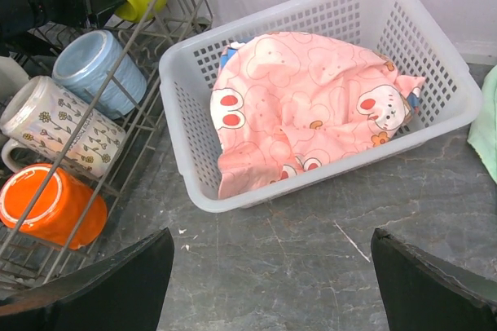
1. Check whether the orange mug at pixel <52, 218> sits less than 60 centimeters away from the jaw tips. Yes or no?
yes
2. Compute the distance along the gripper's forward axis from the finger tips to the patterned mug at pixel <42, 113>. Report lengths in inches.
about 9.7 inches
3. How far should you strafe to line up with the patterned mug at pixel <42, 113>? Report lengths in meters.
left 0.266 meters
